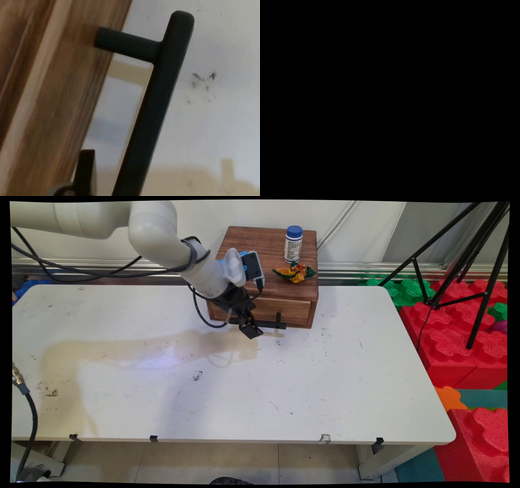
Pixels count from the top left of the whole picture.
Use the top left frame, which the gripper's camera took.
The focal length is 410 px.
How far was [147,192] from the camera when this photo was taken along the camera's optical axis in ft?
0.985

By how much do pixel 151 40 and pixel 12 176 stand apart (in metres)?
0.114

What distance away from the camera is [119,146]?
0.312 meters

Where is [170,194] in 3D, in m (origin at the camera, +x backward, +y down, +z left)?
(-0.297, 0.069, -0.029)

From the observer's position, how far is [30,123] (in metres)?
0.204

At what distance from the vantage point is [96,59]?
0.909 feet

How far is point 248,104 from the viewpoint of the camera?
0.985 feet

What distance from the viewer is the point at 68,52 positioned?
0.728ft

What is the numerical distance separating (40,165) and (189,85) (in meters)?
0.131

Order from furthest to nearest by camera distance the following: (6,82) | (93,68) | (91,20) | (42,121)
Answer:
(93,68)
(91,20)
(42,121)
(6,82)

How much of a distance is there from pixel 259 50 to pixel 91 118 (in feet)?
0.441

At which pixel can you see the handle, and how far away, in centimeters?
(155,109), 23.6 centimeters

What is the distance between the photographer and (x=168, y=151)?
304mm

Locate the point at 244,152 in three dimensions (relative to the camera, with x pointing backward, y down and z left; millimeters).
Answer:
(-294, 38, -80)

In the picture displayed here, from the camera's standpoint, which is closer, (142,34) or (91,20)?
(91,20)

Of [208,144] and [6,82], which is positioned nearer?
[6,82]

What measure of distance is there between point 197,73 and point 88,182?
7.45 inches

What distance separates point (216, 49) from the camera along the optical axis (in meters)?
0.312
